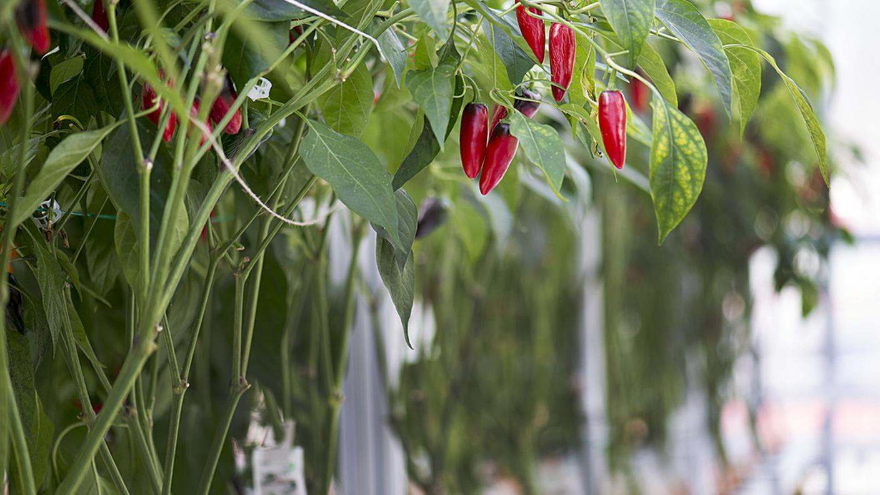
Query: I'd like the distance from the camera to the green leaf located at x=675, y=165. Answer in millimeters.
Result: 971 millimetres.
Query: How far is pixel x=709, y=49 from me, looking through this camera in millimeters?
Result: Estimated at 983 millimetres.
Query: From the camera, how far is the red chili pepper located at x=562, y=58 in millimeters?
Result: 1021 millimetres from the camera.
